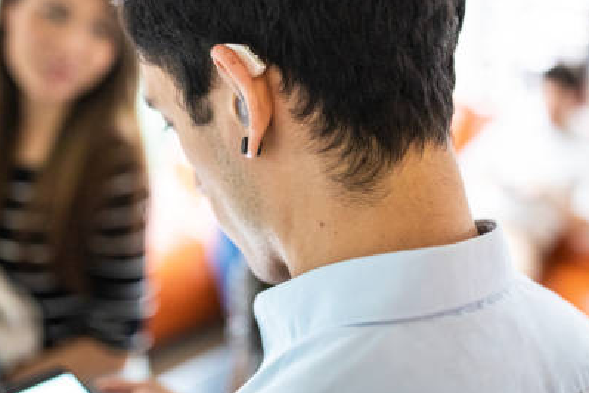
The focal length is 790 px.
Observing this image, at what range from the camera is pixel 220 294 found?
320cm

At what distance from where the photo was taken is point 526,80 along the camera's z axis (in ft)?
16.8

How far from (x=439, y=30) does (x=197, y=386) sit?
7.81 ft

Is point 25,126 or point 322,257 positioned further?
point 25,126

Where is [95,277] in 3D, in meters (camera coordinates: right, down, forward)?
(-0.41, 0.16, 1.62)

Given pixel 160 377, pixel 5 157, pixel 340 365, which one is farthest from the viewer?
pixel 160 377

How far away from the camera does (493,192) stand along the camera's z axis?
3231 mm

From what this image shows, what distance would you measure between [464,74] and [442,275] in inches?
184

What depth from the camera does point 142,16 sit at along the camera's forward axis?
0.75 metres

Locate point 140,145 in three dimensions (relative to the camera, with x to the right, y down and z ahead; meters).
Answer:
(-0.32, -0.11, 1.65)

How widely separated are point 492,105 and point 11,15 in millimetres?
2729

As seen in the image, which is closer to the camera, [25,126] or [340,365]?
[340,365]

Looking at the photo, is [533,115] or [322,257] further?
[533,115]

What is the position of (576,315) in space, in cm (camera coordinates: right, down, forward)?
(28, 12, 78)

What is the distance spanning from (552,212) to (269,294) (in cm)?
255

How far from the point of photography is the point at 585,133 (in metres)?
3.24

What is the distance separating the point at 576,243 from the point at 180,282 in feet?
5.13

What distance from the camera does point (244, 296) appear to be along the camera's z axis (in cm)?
198

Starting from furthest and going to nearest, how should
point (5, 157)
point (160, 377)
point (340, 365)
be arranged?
1. point (160, 377)
2. point (5, 157)
3. point (340, 365)

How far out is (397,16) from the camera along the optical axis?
2.21 ft

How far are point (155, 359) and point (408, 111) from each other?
252 centimetres

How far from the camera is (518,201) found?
312 cm

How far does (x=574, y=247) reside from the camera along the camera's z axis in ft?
10.4
